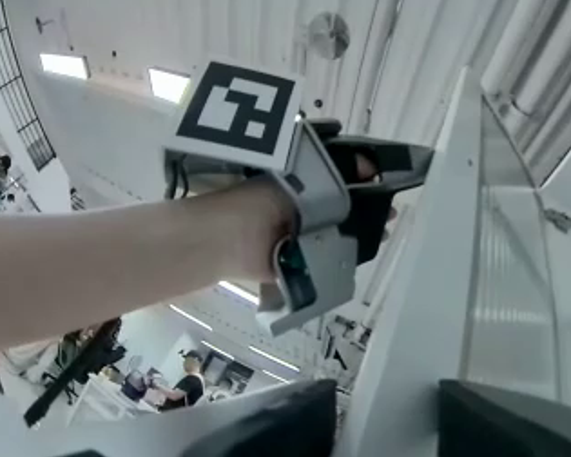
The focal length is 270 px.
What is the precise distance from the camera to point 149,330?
6165 mm

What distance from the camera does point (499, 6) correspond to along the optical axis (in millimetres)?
786

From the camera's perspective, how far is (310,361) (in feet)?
16.798

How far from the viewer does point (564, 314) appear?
0.703ft

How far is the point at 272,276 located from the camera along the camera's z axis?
177 mm

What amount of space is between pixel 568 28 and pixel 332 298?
1.128m

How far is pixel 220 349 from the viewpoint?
21.335 ft

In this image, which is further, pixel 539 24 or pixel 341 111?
pixel 341 111

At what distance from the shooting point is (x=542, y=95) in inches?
25.30

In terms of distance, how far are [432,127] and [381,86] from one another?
377 mm

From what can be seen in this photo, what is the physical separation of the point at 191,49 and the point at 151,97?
0.525m

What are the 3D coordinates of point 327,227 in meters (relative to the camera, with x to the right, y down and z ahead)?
(0.024, -0.001, 0.161)

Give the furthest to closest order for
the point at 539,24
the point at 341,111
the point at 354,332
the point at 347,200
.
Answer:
the point at 354,332 > the point at 341,111 > the point at 539,24 > the point at 347,200

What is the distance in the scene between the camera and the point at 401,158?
0.175m

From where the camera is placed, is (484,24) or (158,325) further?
(158,325)

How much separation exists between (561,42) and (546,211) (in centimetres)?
74.9

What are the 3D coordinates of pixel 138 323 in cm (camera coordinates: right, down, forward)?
(-340.3, 204.0, 614.6)

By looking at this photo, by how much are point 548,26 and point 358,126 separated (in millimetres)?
1174

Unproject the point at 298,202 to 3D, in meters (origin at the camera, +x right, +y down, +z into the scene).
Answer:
(0.006, -0.013, 0.144)

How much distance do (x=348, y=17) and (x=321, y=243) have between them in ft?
5.132

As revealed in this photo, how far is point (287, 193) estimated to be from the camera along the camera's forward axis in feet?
0.481

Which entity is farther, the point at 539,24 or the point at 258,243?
the point at 539,24

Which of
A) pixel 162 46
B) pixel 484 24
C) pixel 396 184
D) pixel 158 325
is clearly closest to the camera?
pixel 396 184
